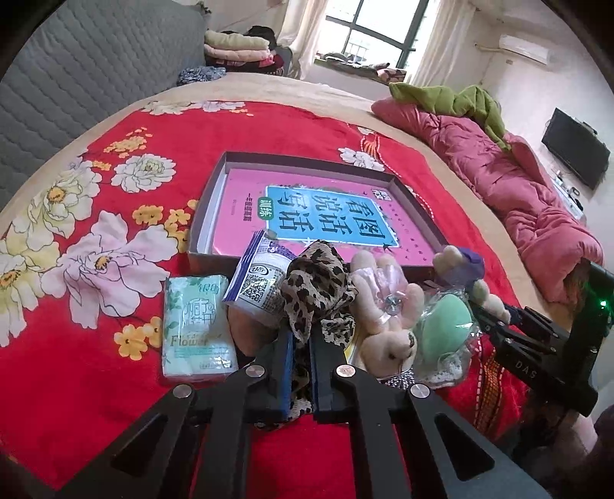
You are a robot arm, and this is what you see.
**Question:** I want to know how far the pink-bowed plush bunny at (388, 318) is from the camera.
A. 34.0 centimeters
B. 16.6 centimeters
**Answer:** B.

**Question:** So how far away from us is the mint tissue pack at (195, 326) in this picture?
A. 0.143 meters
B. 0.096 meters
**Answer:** A.

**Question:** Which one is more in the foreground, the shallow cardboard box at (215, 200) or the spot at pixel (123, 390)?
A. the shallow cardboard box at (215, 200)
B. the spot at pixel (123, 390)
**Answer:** B.

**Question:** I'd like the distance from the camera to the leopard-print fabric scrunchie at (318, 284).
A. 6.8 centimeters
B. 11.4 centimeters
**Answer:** B.

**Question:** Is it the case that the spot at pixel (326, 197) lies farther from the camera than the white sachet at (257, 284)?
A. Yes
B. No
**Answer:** A.

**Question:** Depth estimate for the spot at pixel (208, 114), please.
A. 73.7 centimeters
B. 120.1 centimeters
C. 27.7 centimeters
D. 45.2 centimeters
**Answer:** D.

